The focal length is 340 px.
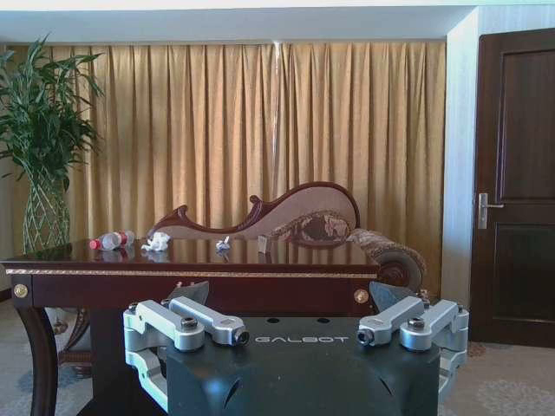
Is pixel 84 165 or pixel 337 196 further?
pixel 84 165

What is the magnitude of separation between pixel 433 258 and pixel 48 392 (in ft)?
9.99

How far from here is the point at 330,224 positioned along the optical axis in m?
2.36

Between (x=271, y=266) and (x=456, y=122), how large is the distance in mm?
2207

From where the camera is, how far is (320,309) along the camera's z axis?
104.1 cm

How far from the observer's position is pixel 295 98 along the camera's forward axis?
10.370 feet

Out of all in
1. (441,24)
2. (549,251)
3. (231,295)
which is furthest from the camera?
(441,24)

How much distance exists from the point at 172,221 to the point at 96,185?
3.560 ft

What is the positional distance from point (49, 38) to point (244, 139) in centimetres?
182.8

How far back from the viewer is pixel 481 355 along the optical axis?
6.708 feet

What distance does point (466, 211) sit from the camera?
7.812ft

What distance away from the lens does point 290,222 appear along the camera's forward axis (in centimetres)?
241.7

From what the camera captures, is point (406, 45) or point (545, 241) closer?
point (545, 241)

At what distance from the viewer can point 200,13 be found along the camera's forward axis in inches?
93.08

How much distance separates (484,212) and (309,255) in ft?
5.39

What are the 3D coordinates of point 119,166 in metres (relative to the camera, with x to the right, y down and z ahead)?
(-1.461, -0.414, 3.204)

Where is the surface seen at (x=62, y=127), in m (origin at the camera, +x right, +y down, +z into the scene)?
(-1.542, -0.604, 2.455)

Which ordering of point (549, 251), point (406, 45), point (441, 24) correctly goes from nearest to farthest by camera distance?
1. point (549, 251)
2. point (441, 24)
3. point (406, 45)

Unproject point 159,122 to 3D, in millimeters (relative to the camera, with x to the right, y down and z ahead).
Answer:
(-1071, -825, 3173)

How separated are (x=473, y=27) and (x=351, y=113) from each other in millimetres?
1137

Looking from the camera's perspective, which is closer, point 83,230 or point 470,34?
point 470,34

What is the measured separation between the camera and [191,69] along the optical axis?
3141 millimetres

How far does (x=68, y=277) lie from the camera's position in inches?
41.97
